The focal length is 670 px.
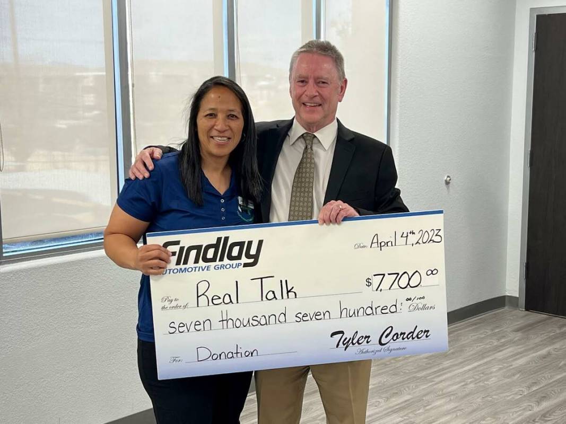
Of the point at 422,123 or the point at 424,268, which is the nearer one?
the point at 424,268

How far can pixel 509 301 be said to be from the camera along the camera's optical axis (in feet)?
17.3

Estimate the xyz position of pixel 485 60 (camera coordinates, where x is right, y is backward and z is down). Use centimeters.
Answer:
(146, -479, -109)

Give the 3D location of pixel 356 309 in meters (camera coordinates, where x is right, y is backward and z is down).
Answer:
(0.21, -1.94, 0.28)

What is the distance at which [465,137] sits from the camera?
4.71 meters

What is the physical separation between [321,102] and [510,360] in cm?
270

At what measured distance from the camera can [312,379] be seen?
3.79 meters

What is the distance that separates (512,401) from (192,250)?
7.66 feet

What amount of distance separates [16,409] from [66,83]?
134cm

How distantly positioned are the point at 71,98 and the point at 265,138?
3.68 feet

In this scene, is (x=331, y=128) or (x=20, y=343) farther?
(x=20, y=343)

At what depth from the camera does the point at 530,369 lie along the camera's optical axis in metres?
3.89

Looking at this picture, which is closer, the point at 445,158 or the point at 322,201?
the point at 322,201

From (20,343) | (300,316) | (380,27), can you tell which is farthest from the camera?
(380,27)

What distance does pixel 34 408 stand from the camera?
2.71m

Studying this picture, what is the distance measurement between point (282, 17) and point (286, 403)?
2283mm

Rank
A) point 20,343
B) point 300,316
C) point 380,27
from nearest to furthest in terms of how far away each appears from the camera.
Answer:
point 300,316, point 20,343, point 380,27

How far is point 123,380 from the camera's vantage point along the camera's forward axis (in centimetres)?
302

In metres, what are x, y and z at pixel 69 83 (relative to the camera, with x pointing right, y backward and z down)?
(-0.89, -2.78, -0.54)

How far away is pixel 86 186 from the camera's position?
2.91m

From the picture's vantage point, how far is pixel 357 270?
6.34 feet

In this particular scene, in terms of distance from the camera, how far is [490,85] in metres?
4.87

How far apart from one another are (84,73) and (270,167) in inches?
48.1
